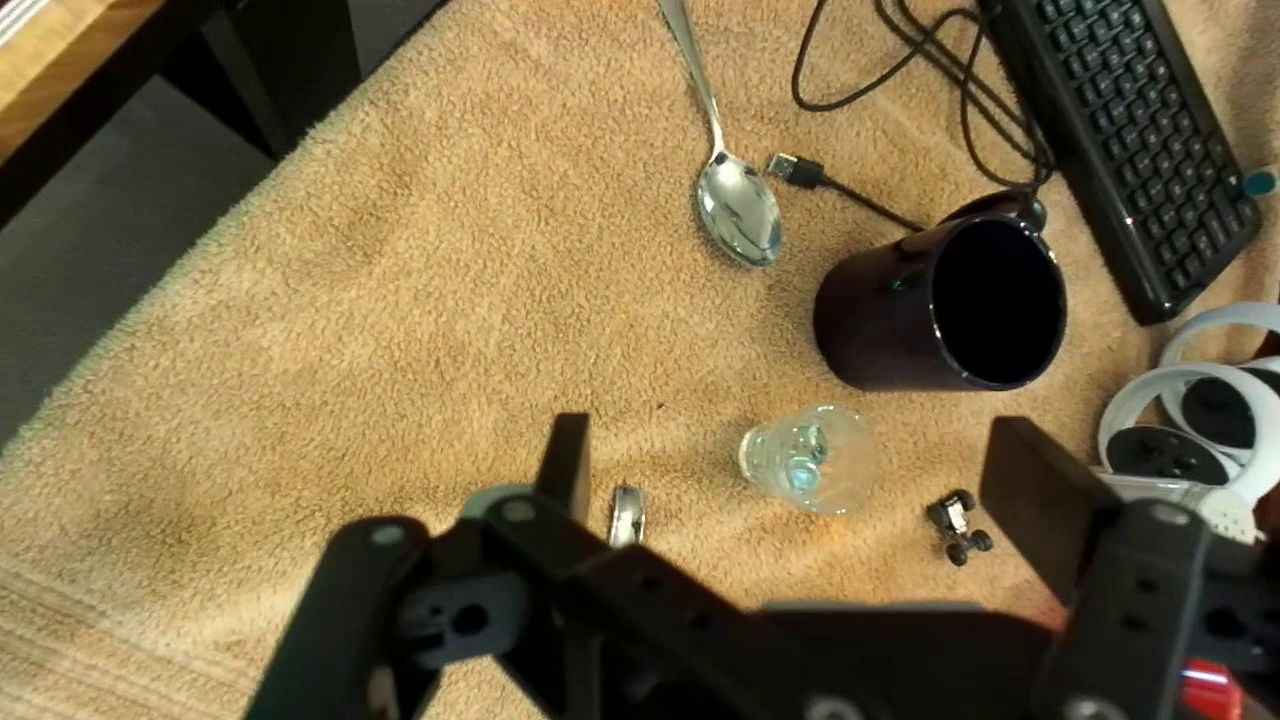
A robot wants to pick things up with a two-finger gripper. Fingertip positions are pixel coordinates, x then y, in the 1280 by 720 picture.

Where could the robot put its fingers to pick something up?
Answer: [[942, 217], [969, 398]]

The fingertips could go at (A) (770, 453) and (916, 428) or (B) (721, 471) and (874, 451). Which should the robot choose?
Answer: B

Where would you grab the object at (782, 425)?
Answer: [[791, 528], [811, 384]]

